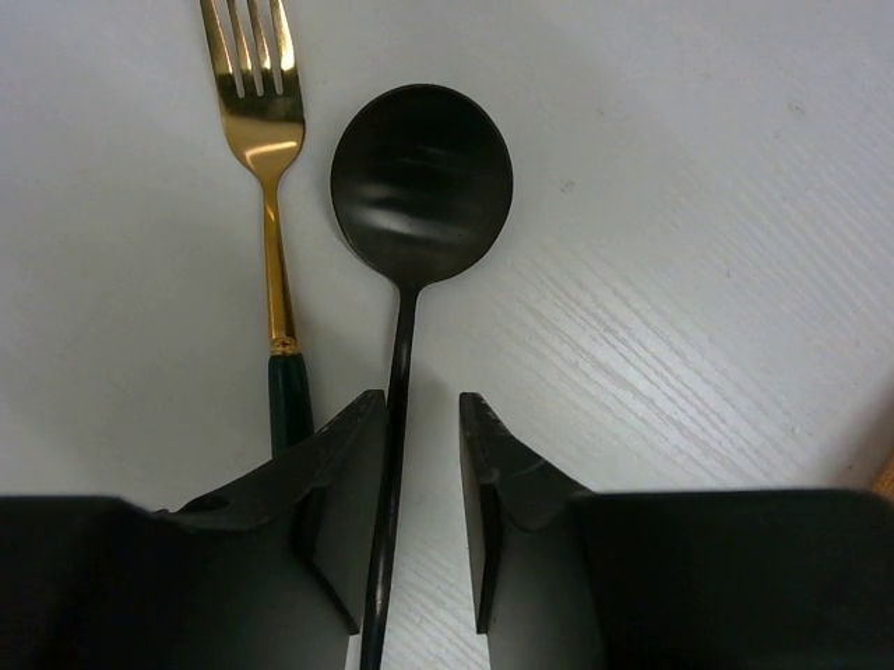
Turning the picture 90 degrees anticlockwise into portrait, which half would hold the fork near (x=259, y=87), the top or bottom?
bottom
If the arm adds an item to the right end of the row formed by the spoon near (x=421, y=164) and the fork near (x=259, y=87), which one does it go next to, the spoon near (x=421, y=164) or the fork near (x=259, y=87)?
the spoon
